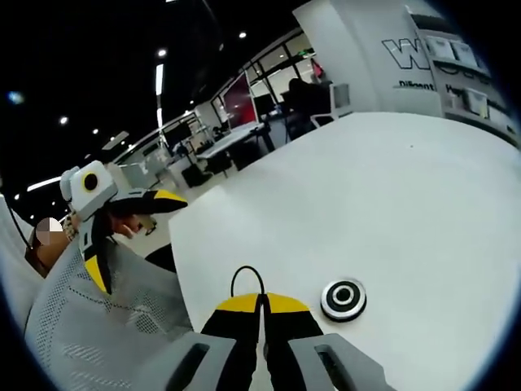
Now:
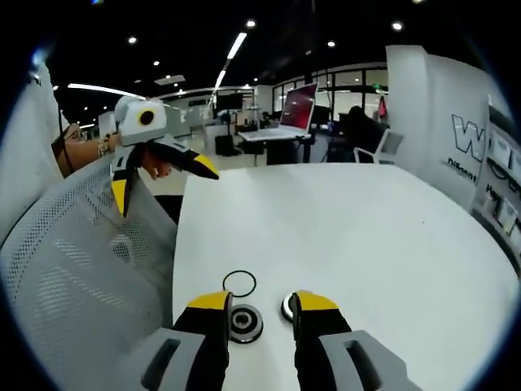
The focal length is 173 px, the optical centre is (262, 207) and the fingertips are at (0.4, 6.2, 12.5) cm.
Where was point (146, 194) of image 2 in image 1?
[132, 258]
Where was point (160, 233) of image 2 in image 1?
[163, 289]
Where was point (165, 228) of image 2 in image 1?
[166, 281]
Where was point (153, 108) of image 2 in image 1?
[92, 170]
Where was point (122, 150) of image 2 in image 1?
[84, 226]
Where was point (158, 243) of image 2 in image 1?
[168, 301]
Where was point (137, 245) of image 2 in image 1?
[155, 311]
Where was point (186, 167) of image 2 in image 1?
[151, 210]
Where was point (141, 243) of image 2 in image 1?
[156, 308]
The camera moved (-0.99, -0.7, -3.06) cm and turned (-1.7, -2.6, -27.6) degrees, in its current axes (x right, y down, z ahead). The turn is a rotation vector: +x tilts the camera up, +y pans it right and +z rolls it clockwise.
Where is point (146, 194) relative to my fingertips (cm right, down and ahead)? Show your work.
Match in image 1: (132, 258)
Lens distortion: too large to triangulate
Depth by eye ≈ 26.1 cm
Right of the camera ≈ -20.9 cm
Down from the camera ≈ -2.3 cm
From the fingertips = (right, down, depth) - fingertips = (-20.9, -2.3, 26.1) - (0.4, 6.2, 12.5) = (-21.3, -8.5, 13.6) cm
Would closing now pinch that exact spot? no
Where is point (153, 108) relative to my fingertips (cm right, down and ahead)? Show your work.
Match in image 1: (92, 170)
Lens distortion: too large to triangulate
Depth by eye ≈ 18.4 cm
Right of the camera ≈ -15.9 cm
Down from the camera ≈ -14.4 cm
From the fingertips = (right, down, depth) - fingertips = (-15.9, -14.4, 18.4) - (0.4, 6.2, 12.5) = (-16.3, -20.6, 5.9) cm
Would closing now pinch that exact spot? no
